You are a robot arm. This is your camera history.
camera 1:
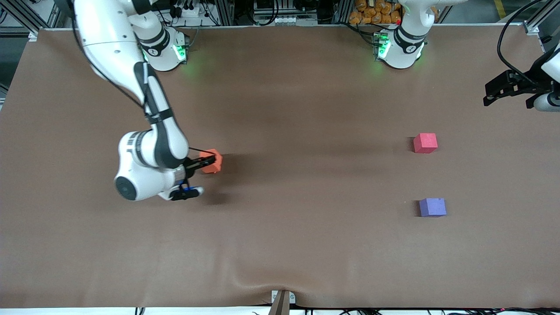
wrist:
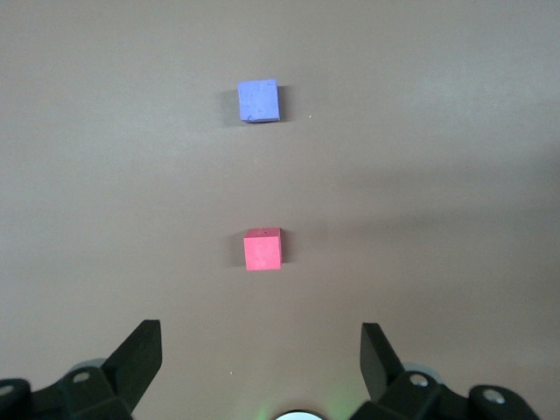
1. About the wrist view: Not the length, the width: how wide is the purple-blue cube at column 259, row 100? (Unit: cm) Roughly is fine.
6 cm.
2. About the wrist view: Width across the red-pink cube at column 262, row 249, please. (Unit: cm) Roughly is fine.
6 cm.
